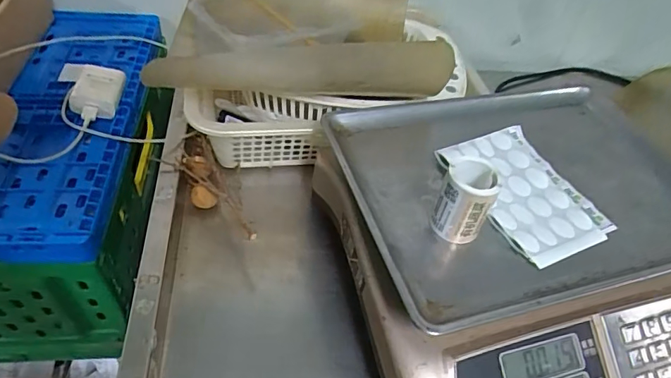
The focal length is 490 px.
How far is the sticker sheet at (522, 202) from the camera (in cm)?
45.8
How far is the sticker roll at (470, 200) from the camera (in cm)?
40.2
